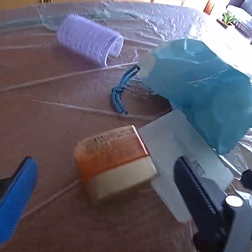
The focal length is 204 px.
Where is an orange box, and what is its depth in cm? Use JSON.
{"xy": [114, 163], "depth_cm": 10.5}
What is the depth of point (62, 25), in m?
0.212
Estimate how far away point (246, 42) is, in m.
2.095
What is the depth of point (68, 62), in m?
0.215
